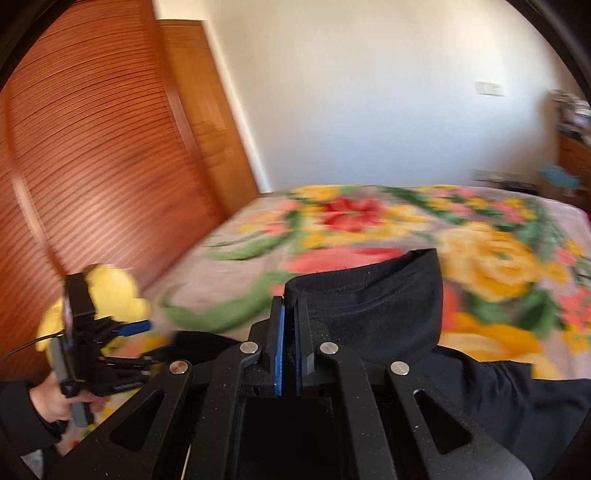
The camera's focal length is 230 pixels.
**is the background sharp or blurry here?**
The background is somewhat blurry, especially the floral bedding.

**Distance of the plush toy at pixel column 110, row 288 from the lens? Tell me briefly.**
Measured from the camera, the plush toy at pixel column 110, row 288 is 43.7cm away.

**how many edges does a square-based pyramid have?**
8 edges

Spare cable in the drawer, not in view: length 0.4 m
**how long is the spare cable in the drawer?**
The spare cable is 0.4 m long.

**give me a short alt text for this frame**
Gripper holding black cloth in a bedroom

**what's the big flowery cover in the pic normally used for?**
It's normally used to cover a bed and keep people warm.

